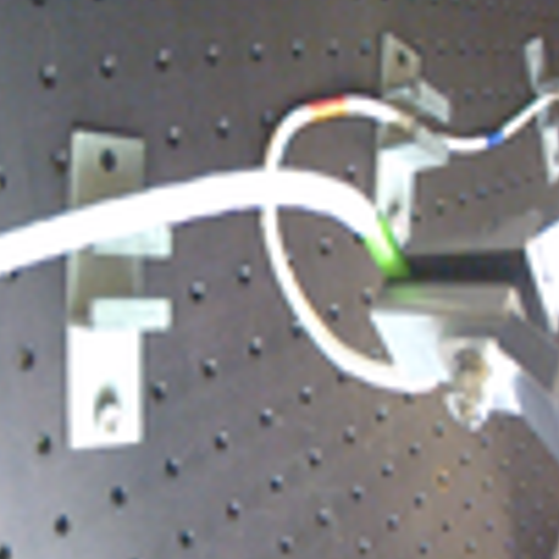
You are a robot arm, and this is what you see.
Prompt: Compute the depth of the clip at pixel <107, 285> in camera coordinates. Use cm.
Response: 21.4 centimeters

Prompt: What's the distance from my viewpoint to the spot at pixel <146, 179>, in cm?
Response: 22.9 centimeters

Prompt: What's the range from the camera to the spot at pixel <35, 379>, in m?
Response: 0.199 meters

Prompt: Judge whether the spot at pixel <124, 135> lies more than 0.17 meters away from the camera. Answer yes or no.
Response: yes

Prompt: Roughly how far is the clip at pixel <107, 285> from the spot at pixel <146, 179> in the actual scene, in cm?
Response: 3.6 centimeters

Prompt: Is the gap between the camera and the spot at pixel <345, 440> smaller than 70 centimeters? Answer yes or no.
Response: yes

